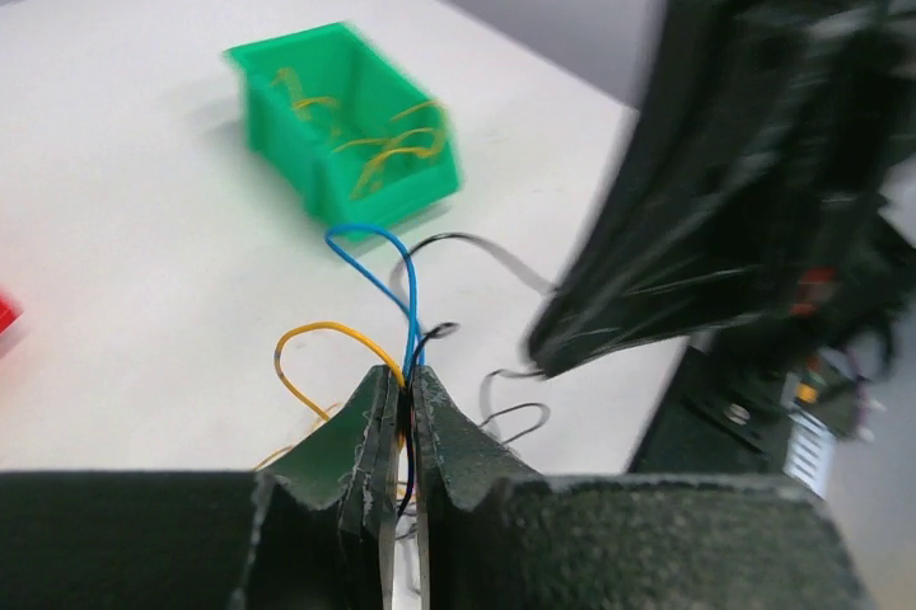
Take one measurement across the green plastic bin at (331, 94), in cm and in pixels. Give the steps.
Real size ≈ 16.1 cm
Edges: (254, 151), (437, 106)
Apparent size = √((437 − 254)² + (151 − 106)²) = 188 px
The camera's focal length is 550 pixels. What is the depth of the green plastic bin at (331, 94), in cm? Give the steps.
Distance = focal length × real size ÷ apparent size = 550 × 16.1 ÷ 188 = 47.1 cm
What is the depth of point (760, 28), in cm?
13.7
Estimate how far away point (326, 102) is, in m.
0.522
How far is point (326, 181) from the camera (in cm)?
41.8
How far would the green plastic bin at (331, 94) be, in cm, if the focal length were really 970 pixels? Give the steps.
Distance = focal length × real size ÷ apparent size = 970 × 16.1 ÷ 188 = 83.1 cm
